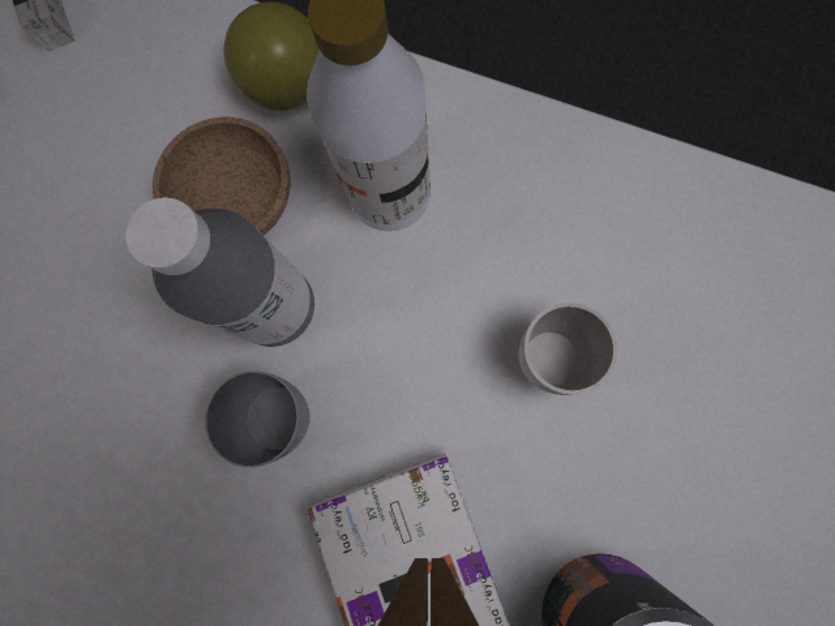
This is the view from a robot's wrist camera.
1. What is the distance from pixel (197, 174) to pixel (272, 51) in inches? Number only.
4.1
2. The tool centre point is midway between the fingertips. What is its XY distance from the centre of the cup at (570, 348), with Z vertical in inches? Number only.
4.3
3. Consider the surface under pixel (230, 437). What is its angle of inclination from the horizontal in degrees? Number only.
84
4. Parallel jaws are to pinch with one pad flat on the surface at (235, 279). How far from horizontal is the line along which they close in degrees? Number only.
26
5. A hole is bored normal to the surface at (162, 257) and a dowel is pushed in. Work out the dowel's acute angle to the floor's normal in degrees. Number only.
0
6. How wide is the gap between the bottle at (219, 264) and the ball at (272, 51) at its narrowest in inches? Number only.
4.0
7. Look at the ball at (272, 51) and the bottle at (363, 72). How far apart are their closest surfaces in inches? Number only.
2.0
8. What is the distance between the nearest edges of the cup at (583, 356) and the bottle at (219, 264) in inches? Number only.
5.3
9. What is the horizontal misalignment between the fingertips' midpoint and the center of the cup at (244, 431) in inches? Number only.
4.4
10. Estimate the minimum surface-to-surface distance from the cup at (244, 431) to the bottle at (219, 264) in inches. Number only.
0.8
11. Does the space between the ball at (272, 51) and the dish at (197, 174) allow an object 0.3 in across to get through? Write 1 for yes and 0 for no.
1
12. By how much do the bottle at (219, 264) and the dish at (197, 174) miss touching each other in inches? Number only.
0.5
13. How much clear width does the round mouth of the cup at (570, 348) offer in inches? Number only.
1.8
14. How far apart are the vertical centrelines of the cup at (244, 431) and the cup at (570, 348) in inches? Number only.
7.1
